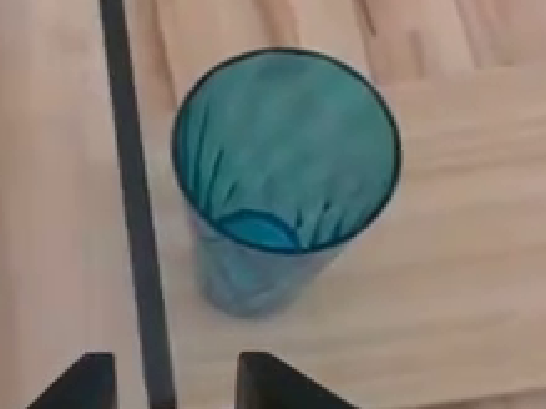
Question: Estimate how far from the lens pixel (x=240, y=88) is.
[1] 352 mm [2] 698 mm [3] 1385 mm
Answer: [1] 352 mm

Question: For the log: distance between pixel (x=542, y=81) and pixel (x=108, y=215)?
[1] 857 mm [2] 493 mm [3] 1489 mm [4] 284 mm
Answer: [4] 284 mm

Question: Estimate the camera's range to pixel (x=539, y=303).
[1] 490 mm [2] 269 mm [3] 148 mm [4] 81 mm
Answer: [1] 490 mm

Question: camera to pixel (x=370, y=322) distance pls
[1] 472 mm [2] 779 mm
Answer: [1] 472 mm

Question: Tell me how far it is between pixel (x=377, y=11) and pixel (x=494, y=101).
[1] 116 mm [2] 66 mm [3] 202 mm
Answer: [1] 116 mm

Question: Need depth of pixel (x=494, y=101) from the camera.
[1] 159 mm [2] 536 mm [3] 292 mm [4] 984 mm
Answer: [2] 536 mm

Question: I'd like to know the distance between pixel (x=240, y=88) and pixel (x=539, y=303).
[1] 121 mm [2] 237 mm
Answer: [2] 237 mm

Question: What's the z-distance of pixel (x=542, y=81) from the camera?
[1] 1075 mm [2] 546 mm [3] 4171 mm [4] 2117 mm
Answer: [2] 546 mm

